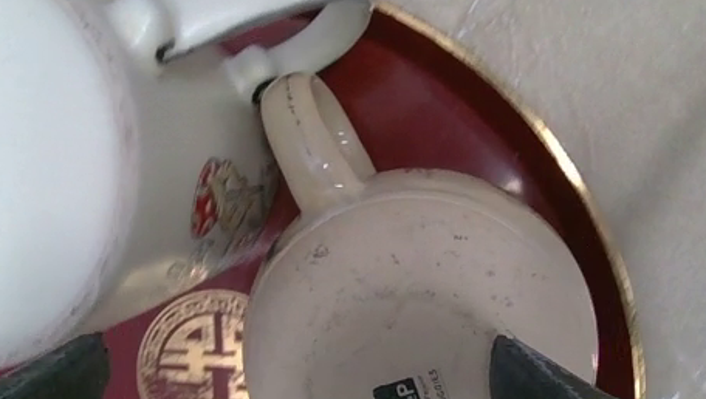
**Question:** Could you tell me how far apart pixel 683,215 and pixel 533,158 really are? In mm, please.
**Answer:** 57

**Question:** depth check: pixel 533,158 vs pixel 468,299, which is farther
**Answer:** pixel 533,158

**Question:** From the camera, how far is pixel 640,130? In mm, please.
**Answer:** 229

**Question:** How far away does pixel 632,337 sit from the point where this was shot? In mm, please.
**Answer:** 209

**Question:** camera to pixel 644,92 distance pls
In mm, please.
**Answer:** 228

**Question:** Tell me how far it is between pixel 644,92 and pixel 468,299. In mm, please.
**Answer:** 123

